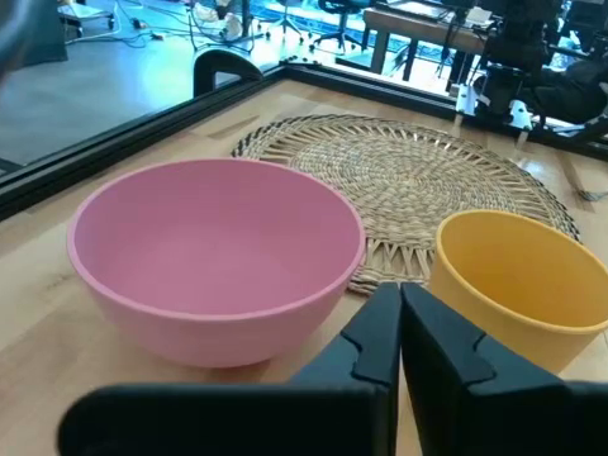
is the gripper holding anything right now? no, it looks empty
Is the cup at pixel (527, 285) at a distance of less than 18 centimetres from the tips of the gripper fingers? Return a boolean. True
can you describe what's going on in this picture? a dark gripper is reaching over a light wooden table with a pink bowl on the left and a yellow cup on the right. a round woven mat lies behind them. in the background there's a workspace with office chairs, cables on the floor and some dark equipment.
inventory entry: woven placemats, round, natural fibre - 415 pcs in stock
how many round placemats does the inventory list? 415 pcs
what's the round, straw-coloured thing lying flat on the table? it's a woven placemat.
